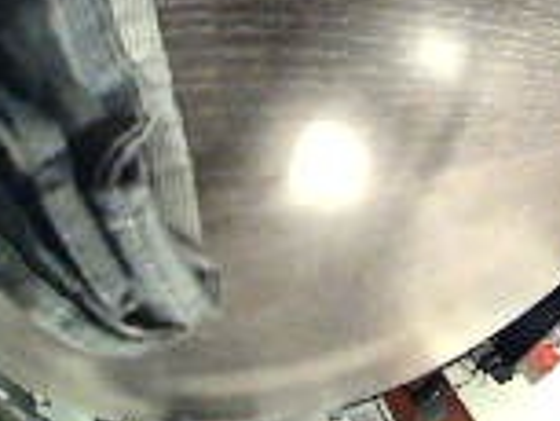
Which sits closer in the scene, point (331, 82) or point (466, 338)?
point (331, 82)

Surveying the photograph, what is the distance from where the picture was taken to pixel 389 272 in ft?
0.351

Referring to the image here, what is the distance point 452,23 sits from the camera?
0.147 ft

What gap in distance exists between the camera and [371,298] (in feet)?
0.385

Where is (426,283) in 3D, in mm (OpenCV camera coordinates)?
(65, 38, 120)

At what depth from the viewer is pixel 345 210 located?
3.15 inches

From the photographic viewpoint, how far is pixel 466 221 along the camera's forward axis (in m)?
0.095

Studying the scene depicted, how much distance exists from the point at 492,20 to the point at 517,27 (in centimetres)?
1.1

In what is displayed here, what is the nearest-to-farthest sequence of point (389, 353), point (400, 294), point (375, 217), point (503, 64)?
point (503, 64)
point (375, 217)
point (400, 294)
point (389, 353)

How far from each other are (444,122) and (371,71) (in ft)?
0.094

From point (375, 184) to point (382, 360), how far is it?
0.542ft

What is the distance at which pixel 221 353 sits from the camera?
5.26 inches

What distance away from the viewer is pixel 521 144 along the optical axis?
0.237ft

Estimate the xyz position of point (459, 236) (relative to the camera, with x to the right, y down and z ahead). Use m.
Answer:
(0.072, 0.015, 0.100)

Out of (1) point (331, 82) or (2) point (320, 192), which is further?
(2) point (320, 192)

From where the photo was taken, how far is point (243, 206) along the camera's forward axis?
7.5 centimetres

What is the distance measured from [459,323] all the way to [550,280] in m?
0.144

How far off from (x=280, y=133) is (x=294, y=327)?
9.2cm

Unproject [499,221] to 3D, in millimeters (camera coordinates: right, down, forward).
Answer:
(97, 11, 101)

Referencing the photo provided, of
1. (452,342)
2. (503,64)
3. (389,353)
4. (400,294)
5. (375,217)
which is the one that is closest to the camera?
(503,64)

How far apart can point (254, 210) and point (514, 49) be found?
88 mm

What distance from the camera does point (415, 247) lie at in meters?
0.099

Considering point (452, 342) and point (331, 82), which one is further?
point (452, 342)
